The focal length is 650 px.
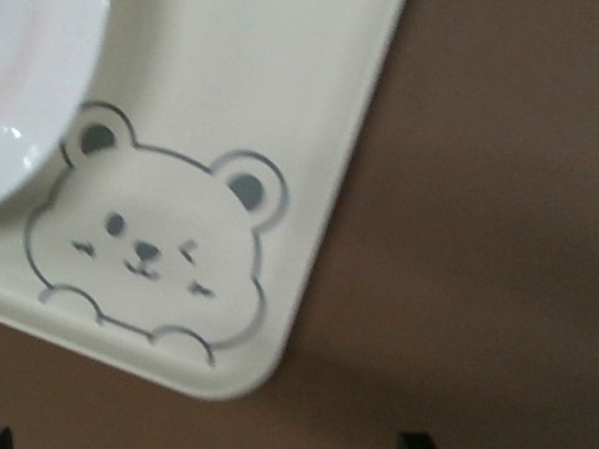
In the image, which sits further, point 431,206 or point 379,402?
point 379,402

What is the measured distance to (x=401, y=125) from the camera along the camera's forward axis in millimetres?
267

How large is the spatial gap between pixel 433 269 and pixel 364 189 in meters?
0.045

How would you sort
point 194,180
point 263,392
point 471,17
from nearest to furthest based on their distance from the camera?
point 471,17, point 194,180, point 263,392

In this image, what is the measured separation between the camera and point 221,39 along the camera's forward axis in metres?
0.263

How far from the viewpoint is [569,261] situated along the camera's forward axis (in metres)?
0.273

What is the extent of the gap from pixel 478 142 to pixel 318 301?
9.5cm

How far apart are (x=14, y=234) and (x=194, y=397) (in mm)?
113

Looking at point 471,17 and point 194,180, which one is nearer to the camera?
point 471,17

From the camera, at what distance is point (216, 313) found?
290 mm

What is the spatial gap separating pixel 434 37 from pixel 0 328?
238 mm

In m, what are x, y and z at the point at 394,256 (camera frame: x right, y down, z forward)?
(0.040, 0.013, 0.279)

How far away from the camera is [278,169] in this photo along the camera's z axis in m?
0.272

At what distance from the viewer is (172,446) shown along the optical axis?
0.311m

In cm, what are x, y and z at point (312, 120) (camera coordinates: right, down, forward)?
(0.5, -4.3, 26.6)

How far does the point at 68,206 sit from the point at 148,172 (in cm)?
4.1

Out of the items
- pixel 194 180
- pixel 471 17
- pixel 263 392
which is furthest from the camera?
pixel 263 392

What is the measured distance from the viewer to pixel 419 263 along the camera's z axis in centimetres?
27.9

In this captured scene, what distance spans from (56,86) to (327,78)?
116mm

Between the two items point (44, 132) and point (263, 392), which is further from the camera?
point (263, 392)

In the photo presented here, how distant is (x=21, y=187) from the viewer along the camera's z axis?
28.5 centimetres

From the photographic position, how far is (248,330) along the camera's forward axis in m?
0.290

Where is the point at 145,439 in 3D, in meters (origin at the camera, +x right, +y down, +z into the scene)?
(-0.075, 0.104, 0.312)
